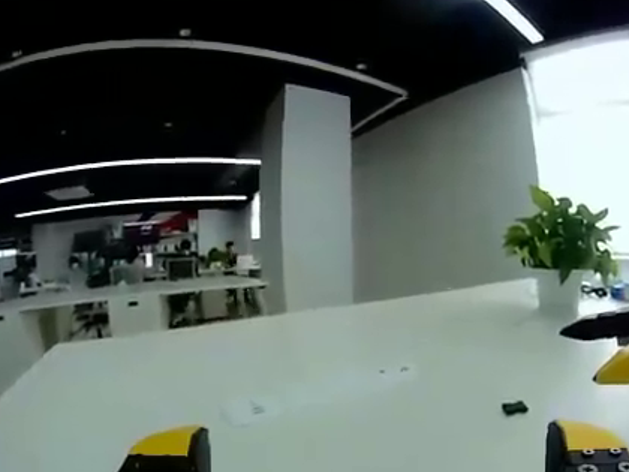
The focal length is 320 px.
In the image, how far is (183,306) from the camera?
3.091 metres

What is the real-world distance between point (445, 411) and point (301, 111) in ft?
8.886

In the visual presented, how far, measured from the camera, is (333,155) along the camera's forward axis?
269.7cm

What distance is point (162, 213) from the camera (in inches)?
190.39

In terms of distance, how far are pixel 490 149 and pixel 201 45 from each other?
244.5 cm

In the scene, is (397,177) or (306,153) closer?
(306,153)

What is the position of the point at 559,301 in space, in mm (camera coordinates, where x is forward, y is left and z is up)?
(617, -618, -151)

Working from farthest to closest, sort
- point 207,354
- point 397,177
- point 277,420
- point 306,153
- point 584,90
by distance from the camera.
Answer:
point 397,177 → point 306,153 → point 584,90 → point 207,354 → point 277,420

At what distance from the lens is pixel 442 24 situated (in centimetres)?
187.7

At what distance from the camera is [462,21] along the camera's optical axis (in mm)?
1792

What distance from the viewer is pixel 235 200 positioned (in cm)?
532.6

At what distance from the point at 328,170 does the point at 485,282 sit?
158.4 cm

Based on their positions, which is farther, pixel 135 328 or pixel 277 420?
pixel 135 328

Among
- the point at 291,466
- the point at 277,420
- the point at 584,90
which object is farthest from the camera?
the point at 584,90

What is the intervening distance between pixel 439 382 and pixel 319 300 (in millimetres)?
2109

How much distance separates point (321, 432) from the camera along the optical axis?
0.875ft

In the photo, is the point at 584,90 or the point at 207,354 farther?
the point at 584,90

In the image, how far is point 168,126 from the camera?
3681mm

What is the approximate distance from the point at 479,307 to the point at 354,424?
0.654 meters

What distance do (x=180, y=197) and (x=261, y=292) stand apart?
134.89 inches

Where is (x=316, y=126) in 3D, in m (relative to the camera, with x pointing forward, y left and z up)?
(2.686, 0.006, 0.964)

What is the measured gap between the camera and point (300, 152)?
8.455 feet

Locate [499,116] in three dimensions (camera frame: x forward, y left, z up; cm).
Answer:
(211.3, -142.2, 102.9)
